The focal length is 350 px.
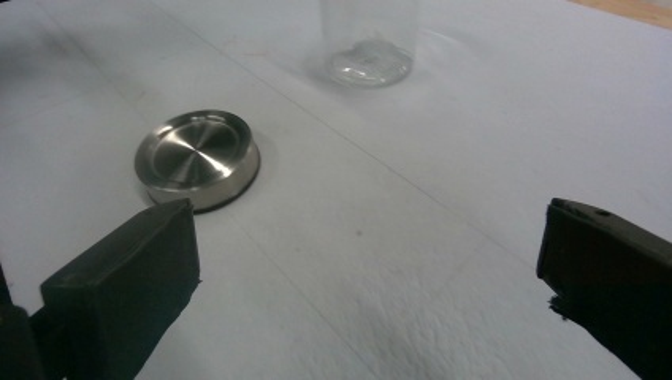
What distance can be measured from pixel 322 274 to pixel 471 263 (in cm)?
7.6

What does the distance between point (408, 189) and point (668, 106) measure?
7.97 inches

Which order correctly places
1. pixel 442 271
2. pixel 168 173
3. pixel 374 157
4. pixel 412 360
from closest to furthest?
pixel 412 360, pixel 442 271, pixel 168 173, pixel 374 157

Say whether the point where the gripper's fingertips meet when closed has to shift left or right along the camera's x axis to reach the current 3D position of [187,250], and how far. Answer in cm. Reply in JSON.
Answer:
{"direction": "left", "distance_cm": 4.3}

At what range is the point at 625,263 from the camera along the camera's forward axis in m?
0.065

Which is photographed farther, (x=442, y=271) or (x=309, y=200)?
(x=309, y=200)

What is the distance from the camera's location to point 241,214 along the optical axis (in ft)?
0.658

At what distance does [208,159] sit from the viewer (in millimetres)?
204

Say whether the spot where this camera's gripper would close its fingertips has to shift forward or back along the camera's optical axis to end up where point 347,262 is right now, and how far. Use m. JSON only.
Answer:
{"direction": "forward", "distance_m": 0.067}

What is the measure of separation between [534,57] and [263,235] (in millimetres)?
267

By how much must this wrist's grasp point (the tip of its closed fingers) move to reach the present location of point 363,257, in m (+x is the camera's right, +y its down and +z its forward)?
(0.006, 0.029, 0.068)

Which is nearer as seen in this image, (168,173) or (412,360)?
(412,360)

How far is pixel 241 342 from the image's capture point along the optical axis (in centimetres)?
15.7

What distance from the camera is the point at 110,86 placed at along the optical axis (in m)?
0.288

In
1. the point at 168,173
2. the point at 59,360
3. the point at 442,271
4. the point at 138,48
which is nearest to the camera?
the point at 59,360

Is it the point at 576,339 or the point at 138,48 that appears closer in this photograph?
the point at 576,339

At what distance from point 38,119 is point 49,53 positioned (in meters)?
0.106

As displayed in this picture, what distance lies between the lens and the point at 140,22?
1.173 ft

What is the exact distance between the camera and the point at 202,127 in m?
0.222

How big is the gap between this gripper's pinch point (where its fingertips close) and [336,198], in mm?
93

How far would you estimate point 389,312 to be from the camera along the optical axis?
162 mm

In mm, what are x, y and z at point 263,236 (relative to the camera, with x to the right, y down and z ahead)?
(-40, 26, 191)

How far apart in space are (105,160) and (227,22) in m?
0.196

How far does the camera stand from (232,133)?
0.709ft

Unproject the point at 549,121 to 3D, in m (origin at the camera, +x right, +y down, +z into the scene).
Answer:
(0.149, -0.048, 0.239)

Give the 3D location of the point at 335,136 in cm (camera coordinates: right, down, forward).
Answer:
(0.0, -3.6, 23.8)

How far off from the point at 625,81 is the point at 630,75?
0.011 m
